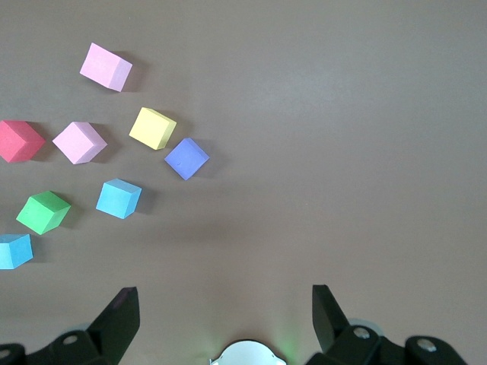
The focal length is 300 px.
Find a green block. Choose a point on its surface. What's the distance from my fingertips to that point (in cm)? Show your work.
Where the fingertips would meet: pixel (225, 290), depth ~ 16.4 cm
Green block: pixel (44, 211), depth ~ 60.5 cm
Forward = object depth - fingertip depth = 60.5 - 16.4 = 44.1 cm
Right of the fingertips ~ -40.6 cm
Down from the fingertips ~ -0.3 cm
Straight-line distance = sqrt(forward**2 + right**2 + down**2) = sqrt(44.1**2 + (-40.6)**2 + (-0.3)**2) = 59.9 cm
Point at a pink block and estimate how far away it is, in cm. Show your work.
Location: (103, 66)
Opposite edges: (98, 82), (113, 54)
Span in pixels = sqrt((113 - 98)**2 + (82 - 54)**2) = 32 px
Real span ~ 6.1 cm
Depth = focal length * real span / span in pixels = 300 * 6.1 / 32 = 57.2 cm
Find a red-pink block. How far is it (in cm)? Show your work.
Location: (20, 142)
Opposite edges: (22, 121), (22, 160)
Span in pixels = 160 - 121 = 39 px
Real span ~ 8.3 cm
Depth = focal length * real span / span in pixels = 300 * 8.3 / 39 = 63.8 cm
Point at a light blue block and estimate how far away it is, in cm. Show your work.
Location: (119, 195)
Opposite edges: (101, 191), (136, 205)
Span in pixels = sqrt((136 - 101)**2 + (205 - 191)**2) = 38 px
Real span ~ 7.5 cm
Depth = focal length * real span / span in pixels = 300 * 7.5 / 38 = 59.2 cm
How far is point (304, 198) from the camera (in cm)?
65.2
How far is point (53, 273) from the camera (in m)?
0.697
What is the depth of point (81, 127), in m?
0.592
